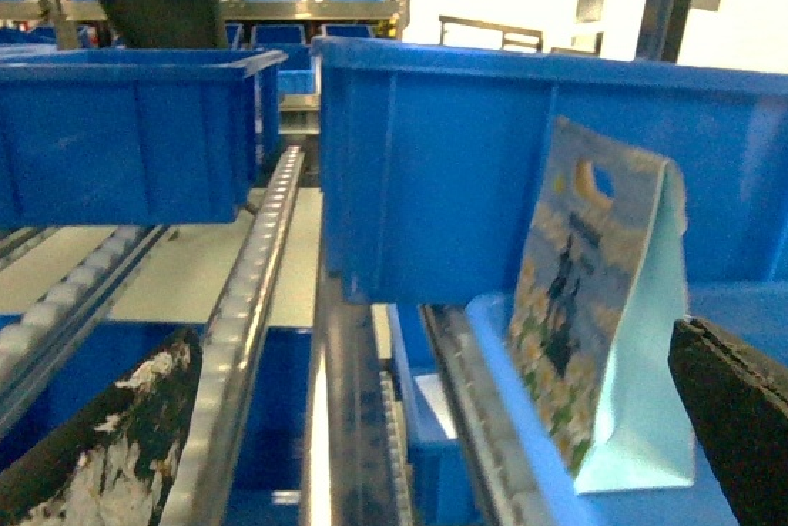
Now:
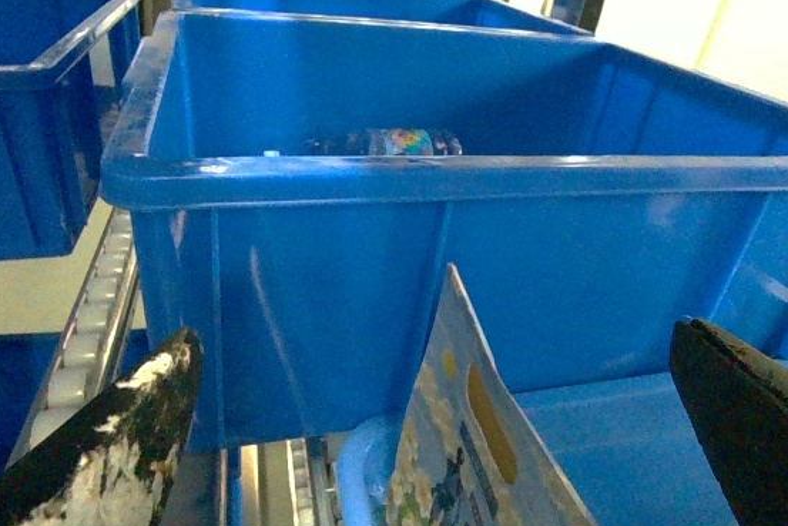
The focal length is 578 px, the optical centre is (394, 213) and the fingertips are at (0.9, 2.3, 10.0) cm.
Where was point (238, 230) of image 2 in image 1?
[406, 93]
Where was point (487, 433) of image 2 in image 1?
[590, 197]
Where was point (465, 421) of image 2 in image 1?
[572, 210]
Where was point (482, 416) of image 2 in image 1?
[586, 191]
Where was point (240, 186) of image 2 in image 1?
[411, 53]
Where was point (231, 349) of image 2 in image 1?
[392, 201]
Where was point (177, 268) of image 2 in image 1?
[362, 122]
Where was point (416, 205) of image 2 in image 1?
[531, 88]
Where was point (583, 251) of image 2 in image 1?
[667, 143]
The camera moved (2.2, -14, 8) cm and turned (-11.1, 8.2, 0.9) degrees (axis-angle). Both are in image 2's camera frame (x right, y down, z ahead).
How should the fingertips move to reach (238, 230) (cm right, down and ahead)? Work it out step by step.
In image 1: (406, 93)
Lens distortion: small
Corrected for the turn = (406, 93) rotated by (11.1, -8.2, -0.9) degrees = (318, -31)
Shift in y = -31 − 230 = -261 px
Pixels from centre = -31 − 213 = -244 px
Depth = (focal length × move down − pixels from centre × move ahead) / shift = (578 × (-14) − (-244) × 8) / (-261) = (-8092 − (-1952)) / (-261) = -6140 / (-261) = 23.5 cm
Right of the camera = (x − centre x) × depth / focal length = (238 − 394) × 23.5 / 578 = -6.3 cm
Down from the camera = (y − centre y) × depth / focal length = (230 − 213) × 23.5 / 578 = 0.7 cm
Offset = (right, down, depth) − fingertips = (-6.3, 0.7, 23.5) − (0.9, 2.3, 10.0) = (-7.2, -1.6, 13.5) cm
Between the fingers? no
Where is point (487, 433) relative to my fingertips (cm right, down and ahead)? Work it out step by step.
In image 1: (590, 197)
Lens distortion: small
Corrected for the turn = (590, 197) rotated by (11.1, -8.2, -0.9) degrees = (504, 83)
Shift in y = 83 − 433 = -350 px
Pixels from centre = 83 − 213 = -130 px
Depth = (focal length × move down − pixels from centre × move ahead) / shift = (578 × (-14) − (-130) × 8) / (-350) = (-8092 − (-1040)) / (-350) = -7052 / (-350) = 20.1 cm
Right of the camera = (x − centre x) × depth / focal length = (487 − 394) × 20.1 / 578 = 3.2 cm
Down from the camera = (y − centre y) × depth / focal length = (433 − 213) × 20.1 / 578 = 7.7 cm
Offset = (right, down, depth) − fingertips = (3.2, 7.7, 20.1) − (0.9, 2.3, 10.0) = (2.3, 5.4, 10.1) cm
Between the fingers? no
